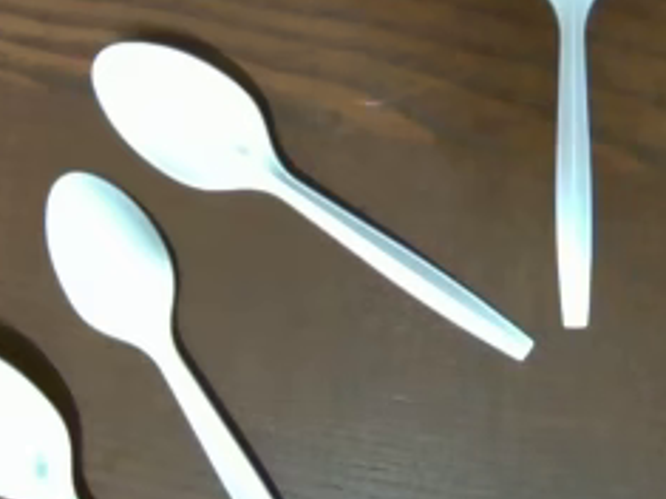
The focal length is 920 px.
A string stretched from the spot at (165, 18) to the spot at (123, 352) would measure 11.4 centimetres.
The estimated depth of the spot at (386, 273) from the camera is 31.1 centimetres.
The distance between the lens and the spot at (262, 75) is 32.3 centimetres.
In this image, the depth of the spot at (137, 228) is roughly 32.3 centimetres.
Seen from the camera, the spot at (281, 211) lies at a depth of 31.9 centimetres.
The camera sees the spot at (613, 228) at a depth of 29.9 centimetres.
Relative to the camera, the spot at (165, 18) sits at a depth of 33.1 centimetres.
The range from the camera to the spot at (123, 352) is 32.5 centimetres.
